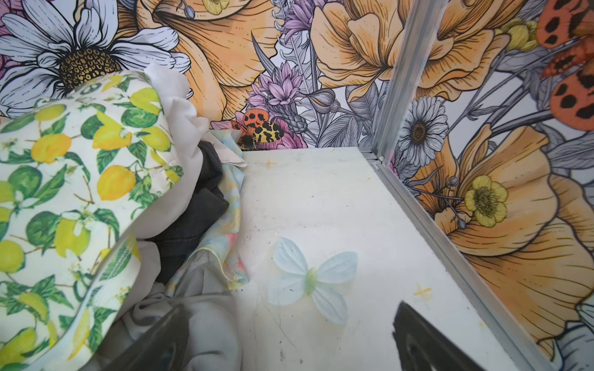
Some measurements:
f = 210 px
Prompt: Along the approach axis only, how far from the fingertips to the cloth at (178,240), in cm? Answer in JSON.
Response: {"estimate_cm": 10.8}

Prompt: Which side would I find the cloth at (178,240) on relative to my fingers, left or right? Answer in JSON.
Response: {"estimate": "left"}

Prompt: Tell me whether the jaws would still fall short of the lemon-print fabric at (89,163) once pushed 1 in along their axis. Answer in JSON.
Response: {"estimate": true}

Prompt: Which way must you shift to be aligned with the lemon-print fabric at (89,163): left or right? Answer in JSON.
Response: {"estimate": "left"}

